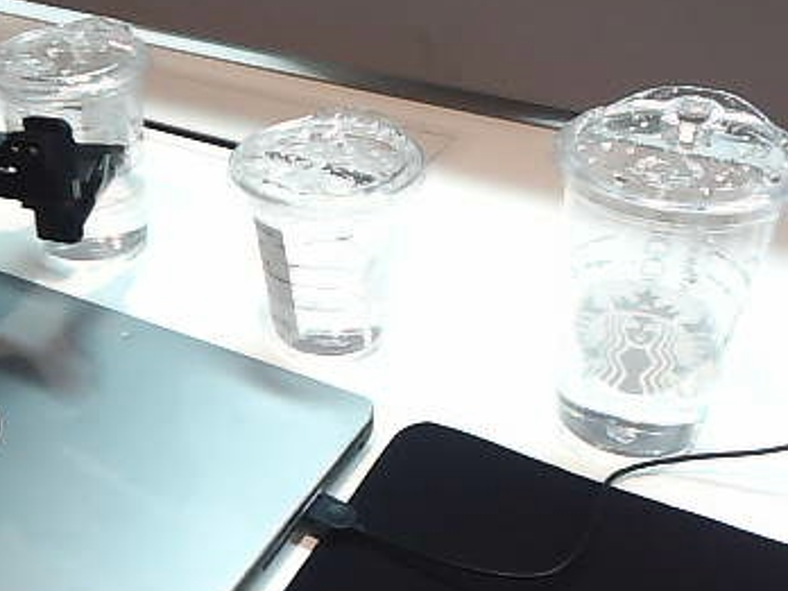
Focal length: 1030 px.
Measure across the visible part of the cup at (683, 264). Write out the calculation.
Actual span ≈ 16.2 cm
Endpoints: (682, 87), (685, 449)
Span in the image = √((685 − 682)² + (449 − 87)²) = 362 px
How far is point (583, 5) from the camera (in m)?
0.691
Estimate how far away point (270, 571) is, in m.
0.427
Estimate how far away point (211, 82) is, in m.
0.858
